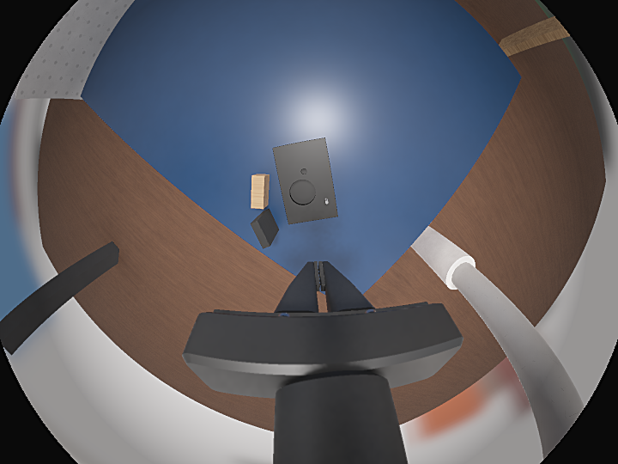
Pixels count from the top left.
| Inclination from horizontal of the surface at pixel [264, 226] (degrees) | 89 deg |
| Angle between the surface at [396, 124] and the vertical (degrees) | 90 deg |
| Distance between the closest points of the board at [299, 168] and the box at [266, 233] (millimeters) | 23 mm |
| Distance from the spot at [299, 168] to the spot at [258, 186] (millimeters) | 72 mm |
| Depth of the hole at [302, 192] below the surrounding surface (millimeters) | 9 mm |
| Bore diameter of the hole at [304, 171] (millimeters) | 10 mm |
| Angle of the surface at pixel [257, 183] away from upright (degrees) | 90 deg |
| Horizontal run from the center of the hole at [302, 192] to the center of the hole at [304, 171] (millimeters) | 35 mm |
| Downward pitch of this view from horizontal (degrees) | 70 deg |
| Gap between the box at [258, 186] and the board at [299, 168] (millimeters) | 17 mm |
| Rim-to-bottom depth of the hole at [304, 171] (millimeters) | 8 mm |
